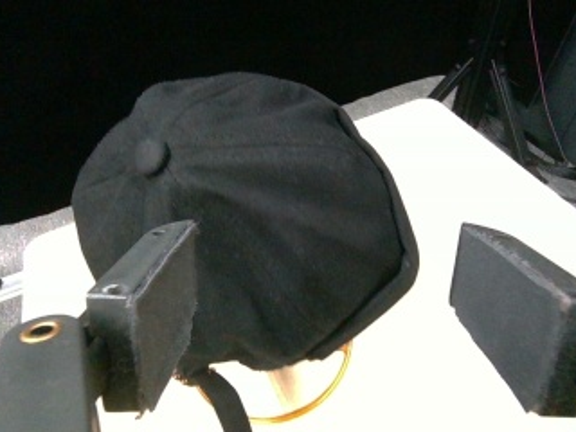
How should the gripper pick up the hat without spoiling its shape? Gently, with a light squeeze.
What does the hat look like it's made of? It seems to be made of a soft, felt-like or woolen fabric.
quick check: pixel [369, 65] or pixel [89, 144] closer to cam? pixel [89, 144]
Who is nearer to the camera, the spot at [310, 405] or the cap at [265, 200]? cap
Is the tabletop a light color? Yes, it's white.
For this image, determine the depth of pixel [87, 101]. Measure in cm. Leave out the unit. 96.7
Depth-wise, which is further back, pixel [346, 96] or pixel [521, 171]? pixel [346, 96]
